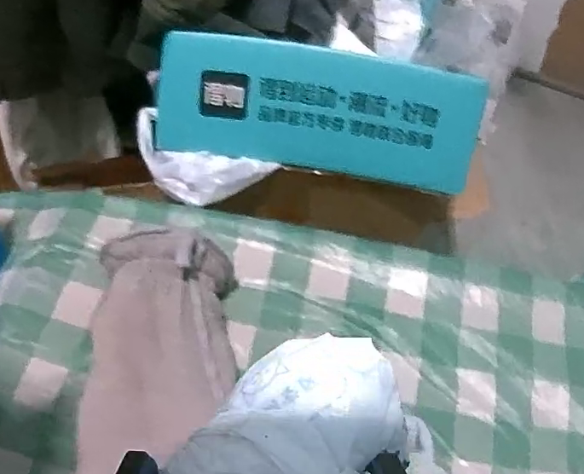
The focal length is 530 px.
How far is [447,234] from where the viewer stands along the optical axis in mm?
992

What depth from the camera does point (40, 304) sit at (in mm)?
356

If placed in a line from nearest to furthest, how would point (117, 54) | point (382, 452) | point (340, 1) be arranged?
point (382, 452), point (340, 1), point (117, 54)

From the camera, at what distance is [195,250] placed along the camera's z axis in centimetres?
34.1

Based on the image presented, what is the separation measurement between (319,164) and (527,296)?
26.7cm

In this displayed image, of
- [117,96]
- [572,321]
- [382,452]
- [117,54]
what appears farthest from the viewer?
[117,96]

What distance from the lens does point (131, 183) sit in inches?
32.82

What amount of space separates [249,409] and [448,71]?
1.712ft

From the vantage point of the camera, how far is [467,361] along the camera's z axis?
362mm

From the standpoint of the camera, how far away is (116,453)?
0.261 meters

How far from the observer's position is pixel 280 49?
51.6 centimetres

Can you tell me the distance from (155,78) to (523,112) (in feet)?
3.595

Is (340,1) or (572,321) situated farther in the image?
(340,1)

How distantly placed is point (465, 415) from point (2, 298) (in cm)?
35.1

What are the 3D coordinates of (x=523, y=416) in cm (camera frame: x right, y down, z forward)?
(16.9, 12.2, 33.6)

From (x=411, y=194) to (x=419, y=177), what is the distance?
0.046m

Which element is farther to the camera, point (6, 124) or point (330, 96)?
point (6, 124)

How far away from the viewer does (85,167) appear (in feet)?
2.888

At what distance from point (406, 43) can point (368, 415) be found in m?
0.509

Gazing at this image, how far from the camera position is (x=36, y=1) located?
0.554 meters

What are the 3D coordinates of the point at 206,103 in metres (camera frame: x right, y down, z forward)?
(-0.089, -0.145, 0.548)

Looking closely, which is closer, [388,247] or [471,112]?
[388,247]

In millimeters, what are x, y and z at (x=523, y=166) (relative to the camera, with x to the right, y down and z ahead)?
(560, -189, 1190)
